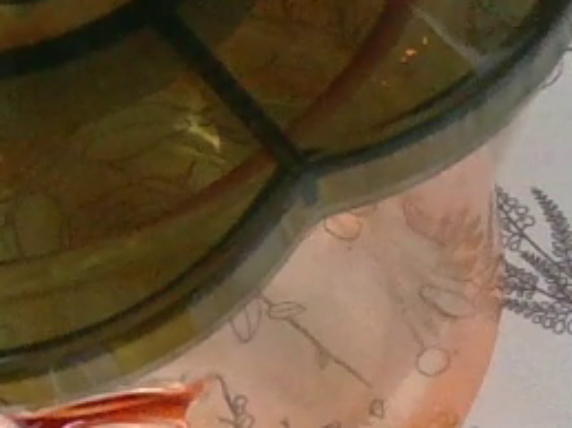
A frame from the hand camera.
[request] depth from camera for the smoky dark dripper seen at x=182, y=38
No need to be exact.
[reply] From the viewpoint of this photo, the smoky dark dripper seen at x=182, y=38 is 75 millimeters away.
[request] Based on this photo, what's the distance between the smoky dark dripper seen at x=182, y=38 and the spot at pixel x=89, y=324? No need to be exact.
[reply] Measured point to point, the smoky dark dripper seen at x=182, y=38 and the spot at pixel x=89, y=324 are 27 millimeters apart.
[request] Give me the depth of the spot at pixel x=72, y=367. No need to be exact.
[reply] The spot at pixel x=72, y=367 appears at a camera distance of 60 millimeters.
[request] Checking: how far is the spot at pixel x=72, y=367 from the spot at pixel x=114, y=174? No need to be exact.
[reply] distance from the spot at pixel x=72, y=367 to the spot at pixel x=114, y=174 is roughly 17 millimeters
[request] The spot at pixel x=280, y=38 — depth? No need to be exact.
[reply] Looking through the camera, the spot at pixel x=280, y=38 is about 74 millimeters away.
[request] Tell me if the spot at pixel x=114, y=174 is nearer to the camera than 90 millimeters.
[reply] Yes.
